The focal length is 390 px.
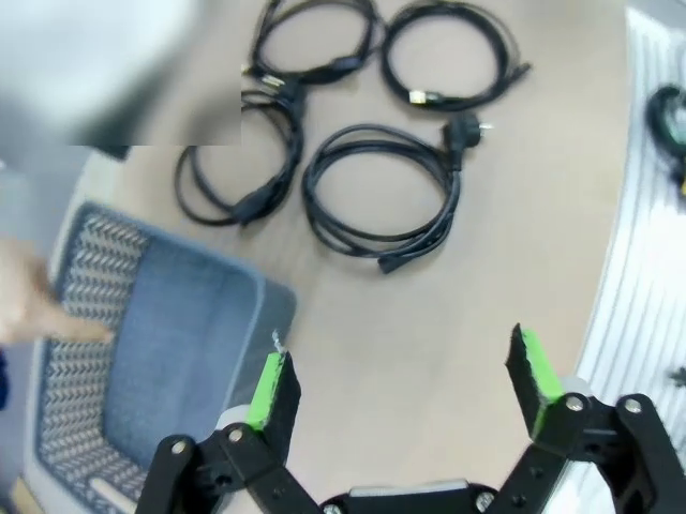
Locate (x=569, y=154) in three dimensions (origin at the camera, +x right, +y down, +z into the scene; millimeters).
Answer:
(253, -122, 374)

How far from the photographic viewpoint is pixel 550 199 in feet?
1.220

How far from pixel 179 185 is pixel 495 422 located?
44.6 cm

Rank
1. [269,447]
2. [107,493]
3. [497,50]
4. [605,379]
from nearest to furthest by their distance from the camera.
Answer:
[269,447] → [107,493] → [497,50] → [605,379]

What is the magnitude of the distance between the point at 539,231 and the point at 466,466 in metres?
0.256

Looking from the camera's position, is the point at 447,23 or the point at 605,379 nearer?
the point at 447,23

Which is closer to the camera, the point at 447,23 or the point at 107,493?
the point at 107,493

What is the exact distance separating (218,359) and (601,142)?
50.4 cm

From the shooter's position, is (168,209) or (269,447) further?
(168,209)

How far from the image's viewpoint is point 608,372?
1.518ft

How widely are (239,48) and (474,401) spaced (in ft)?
1.686

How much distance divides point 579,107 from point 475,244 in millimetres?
223

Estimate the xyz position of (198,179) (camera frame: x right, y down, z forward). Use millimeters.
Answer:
(-171, -99, 430)

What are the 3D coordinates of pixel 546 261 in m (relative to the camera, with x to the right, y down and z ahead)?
(0.209, -0.001, 0.365)

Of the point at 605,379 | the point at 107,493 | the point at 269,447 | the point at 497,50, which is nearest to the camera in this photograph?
the point at 269,447

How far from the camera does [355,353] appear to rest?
1.261 ft

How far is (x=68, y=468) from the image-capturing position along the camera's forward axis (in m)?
0.318

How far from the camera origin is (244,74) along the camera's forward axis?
443mm

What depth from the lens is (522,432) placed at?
34.7 centimetres

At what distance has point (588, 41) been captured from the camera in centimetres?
38.5

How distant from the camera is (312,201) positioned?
0.394m

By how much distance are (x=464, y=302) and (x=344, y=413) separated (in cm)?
16.6

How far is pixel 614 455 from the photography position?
8.1 cm
